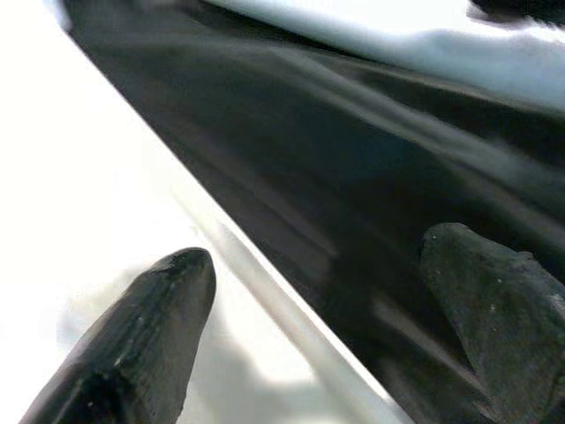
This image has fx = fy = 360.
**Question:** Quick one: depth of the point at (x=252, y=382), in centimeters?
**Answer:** 13.0 cm.

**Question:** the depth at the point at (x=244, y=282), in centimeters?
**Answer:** 15.2 cm.

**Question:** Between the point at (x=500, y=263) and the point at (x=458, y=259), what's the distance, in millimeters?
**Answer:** 13 mm.

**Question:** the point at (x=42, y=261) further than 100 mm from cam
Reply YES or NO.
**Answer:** YES.

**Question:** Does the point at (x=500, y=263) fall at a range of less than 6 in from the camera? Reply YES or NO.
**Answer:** YES.

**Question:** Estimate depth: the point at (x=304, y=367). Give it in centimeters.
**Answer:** 13.6 cm.

